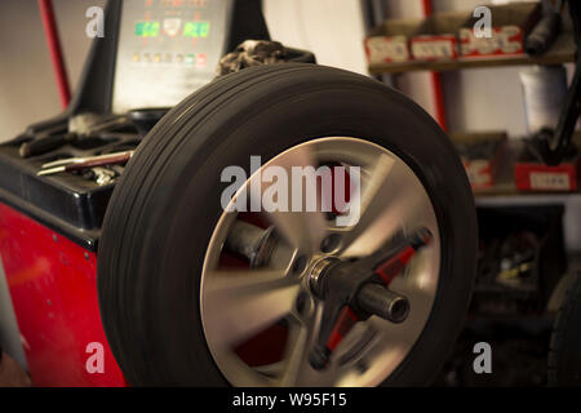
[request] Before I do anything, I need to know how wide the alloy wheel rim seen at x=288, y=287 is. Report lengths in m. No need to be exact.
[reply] 0.5
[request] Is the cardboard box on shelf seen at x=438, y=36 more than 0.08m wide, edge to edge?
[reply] yes
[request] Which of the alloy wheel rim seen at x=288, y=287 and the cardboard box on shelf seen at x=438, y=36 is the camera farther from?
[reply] cardboard box on shelf
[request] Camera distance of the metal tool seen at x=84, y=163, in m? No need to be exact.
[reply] 2.3
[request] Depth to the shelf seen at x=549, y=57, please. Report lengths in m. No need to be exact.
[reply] 3.3
